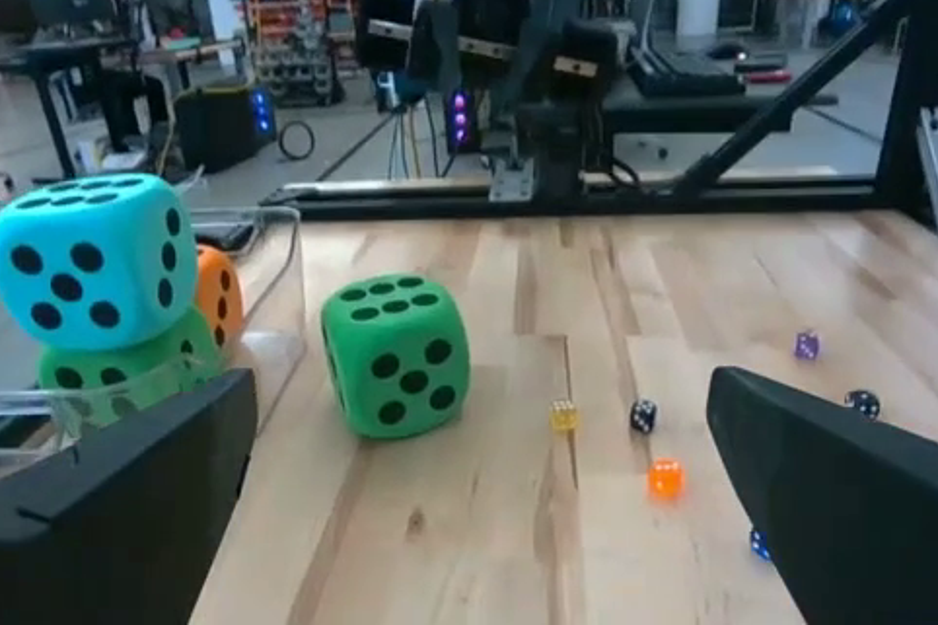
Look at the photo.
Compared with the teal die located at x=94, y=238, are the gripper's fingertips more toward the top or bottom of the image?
The gripper's fingertips are closer to the bottom edge than the teal die located at x=94, y=238.
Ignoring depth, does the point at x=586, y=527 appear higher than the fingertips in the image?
No.
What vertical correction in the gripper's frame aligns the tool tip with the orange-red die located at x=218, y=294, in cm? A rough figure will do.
Move 12 centimetres down.
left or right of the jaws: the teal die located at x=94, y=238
Left, judging by the image.
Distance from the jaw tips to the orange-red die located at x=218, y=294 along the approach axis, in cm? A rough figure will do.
34 centimetres.
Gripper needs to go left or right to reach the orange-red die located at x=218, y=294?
Left.
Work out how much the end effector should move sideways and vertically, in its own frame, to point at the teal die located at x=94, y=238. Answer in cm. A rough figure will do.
It's 18 centimetres left and 3 centimetres down in the gripper's frame.
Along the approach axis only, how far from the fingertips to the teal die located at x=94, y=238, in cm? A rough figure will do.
Around 21 centimetres to go.
